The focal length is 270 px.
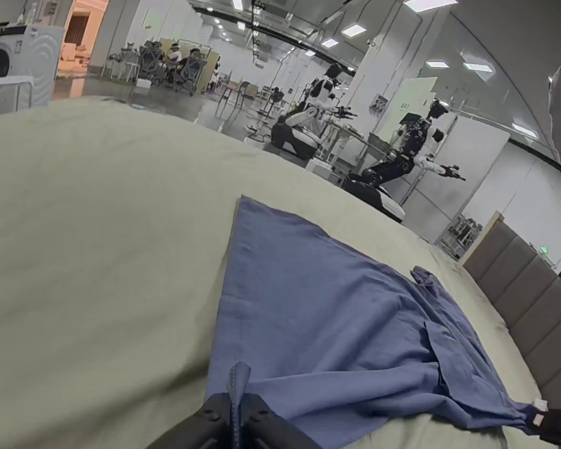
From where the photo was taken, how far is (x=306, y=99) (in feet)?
12.776

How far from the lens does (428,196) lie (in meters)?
3.186

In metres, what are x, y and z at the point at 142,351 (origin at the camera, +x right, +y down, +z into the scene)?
(-0.098, 0.089, 0.159)

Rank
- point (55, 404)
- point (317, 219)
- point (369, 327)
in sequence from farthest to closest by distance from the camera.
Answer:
point (317, 219) → point (369, 327) → point (55, 404)

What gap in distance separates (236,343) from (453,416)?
0.961 ft

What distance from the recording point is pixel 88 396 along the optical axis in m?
0.112

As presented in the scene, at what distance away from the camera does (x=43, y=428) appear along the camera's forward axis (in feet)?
0.258

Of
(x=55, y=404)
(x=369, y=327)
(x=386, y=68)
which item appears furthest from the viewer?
(x=386, y=68)

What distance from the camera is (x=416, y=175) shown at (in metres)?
3.542

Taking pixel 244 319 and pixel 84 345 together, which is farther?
pixel 244 319

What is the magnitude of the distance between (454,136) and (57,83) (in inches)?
237.24

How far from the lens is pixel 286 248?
1.202 ft

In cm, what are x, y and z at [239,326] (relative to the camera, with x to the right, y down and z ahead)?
(-3.4, 8.6, 21.5)

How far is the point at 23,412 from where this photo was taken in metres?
0.077

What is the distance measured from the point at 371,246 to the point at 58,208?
0.619 meters

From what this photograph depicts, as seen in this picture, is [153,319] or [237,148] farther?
[237,148]

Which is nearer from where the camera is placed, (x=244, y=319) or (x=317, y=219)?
(x=244, y=319)

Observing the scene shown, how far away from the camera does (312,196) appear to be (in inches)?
29.45

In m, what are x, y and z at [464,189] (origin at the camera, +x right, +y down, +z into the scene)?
(2.056, -0.484, 2.609)

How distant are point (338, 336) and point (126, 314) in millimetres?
212

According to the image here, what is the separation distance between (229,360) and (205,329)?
0.124 feet

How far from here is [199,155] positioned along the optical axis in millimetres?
615
